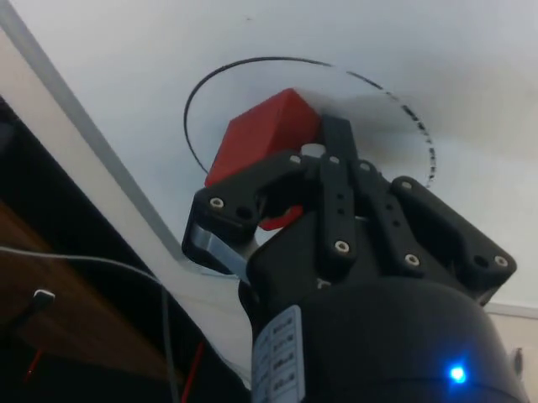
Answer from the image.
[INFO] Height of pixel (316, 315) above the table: 0.146 m
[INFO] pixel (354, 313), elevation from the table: 0.145 m
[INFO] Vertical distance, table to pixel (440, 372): 0.154 m
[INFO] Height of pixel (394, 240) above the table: 0.111 m
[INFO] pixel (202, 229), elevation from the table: 0.119 m
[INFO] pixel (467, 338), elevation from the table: 0.143 m
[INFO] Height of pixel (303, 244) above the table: 0.118 m
